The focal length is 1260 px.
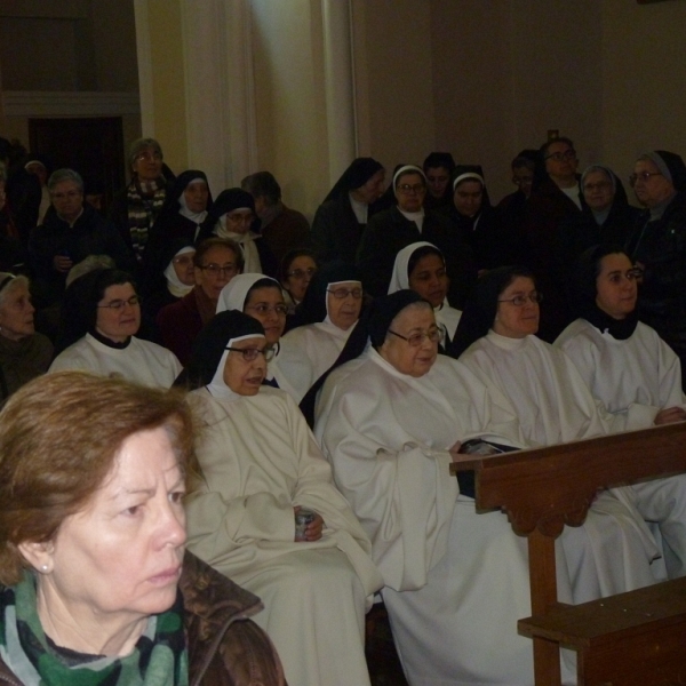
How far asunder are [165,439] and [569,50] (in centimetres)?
1073

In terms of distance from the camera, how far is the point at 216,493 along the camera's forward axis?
493cm

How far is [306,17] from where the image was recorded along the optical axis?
9844mm

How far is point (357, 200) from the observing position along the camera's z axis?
912cm

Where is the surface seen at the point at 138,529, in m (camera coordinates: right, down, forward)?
(-0.36, 0.33, 2.19)

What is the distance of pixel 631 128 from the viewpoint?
11.7 meters

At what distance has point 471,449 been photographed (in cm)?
529

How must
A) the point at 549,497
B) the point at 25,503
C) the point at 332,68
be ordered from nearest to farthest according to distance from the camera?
the point at 25,503 < the point at 549,497 < the point at 332,68

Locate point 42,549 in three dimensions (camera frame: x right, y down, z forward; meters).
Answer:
(-0.53, 0.37, 2.24)

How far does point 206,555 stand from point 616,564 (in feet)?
6.11

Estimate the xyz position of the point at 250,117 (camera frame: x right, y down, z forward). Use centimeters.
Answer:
(-75, -185, 1031)

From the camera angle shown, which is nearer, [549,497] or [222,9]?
[549,497]

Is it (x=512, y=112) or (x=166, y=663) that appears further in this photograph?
(x=512, y=112)

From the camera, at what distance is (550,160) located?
938 centimetres

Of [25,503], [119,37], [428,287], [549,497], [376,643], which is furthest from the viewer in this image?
[119,37]

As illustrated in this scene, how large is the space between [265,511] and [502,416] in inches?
57.2

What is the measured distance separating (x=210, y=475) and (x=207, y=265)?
89.5 inches

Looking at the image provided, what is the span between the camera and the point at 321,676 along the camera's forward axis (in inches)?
180

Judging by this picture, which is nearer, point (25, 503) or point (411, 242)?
point (25, 503)

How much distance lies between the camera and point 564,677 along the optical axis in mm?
5051

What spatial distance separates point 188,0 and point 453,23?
113 inches

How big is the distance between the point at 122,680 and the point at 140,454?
0.42 m

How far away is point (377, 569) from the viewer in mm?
5105
